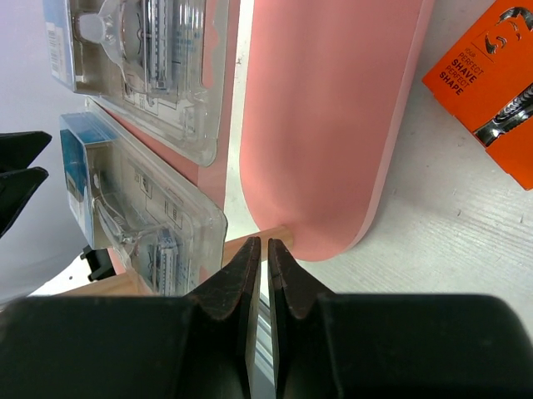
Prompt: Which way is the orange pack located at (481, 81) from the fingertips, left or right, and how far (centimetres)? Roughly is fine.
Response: 14 cm right.

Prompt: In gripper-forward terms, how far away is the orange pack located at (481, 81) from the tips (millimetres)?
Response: Roughly 103 mm.

